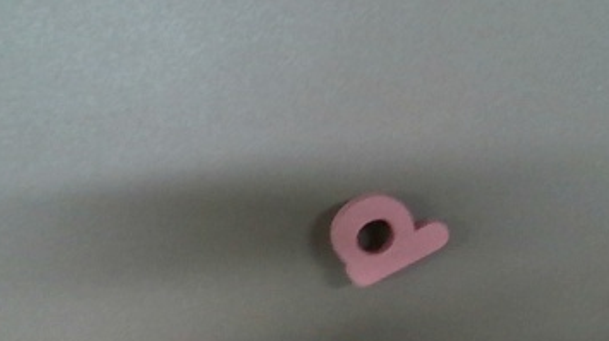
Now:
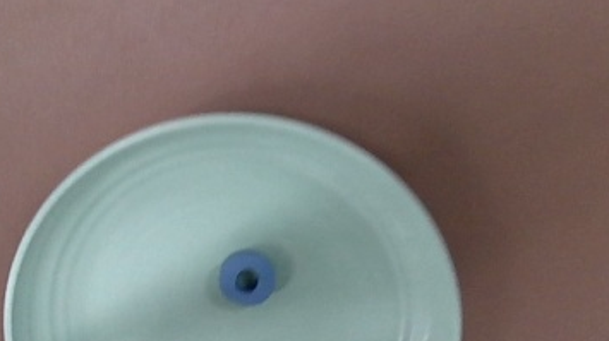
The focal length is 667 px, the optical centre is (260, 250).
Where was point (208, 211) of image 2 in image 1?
out of view
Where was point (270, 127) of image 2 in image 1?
out of view
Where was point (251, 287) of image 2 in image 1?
out of view
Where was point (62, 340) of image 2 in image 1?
out of view
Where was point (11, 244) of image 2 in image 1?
out of view
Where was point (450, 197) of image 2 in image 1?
out of view
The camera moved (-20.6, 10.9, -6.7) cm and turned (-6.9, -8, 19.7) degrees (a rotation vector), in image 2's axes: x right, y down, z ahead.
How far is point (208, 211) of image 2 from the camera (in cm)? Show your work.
In image 1: out of view, so can't triangulate
Depth ≈ 29.0 cm
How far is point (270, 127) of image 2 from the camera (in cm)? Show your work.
In image 1: out of view, so can't triangulate
Depth ≈ 26.2 cm
